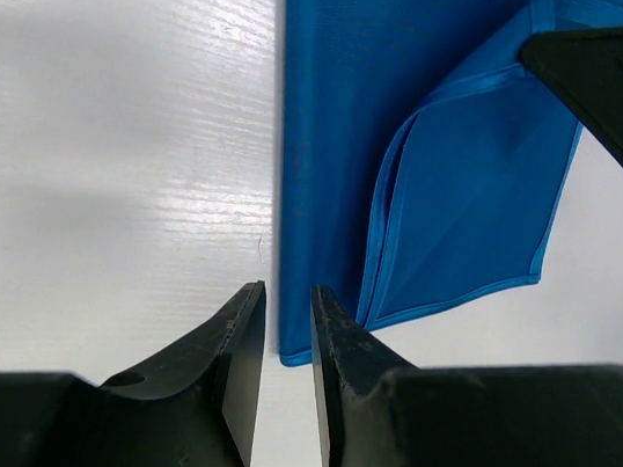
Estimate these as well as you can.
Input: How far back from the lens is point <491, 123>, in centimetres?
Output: Approx. 27.9 centimetres
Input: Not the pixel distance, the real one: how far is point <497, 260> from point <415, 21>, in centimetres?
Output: Approx. 18.9 centimetres
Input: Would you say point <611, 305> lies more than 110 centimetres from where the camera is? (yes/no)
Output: No
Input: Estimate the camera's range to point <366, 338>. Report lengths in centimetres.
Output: Approx. 9.4 centimetres
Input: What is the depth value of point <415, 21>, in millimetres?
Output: Approx. 225 millimetres
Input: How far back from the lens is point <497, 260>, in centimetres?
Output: Approx. 33.7 centimetres
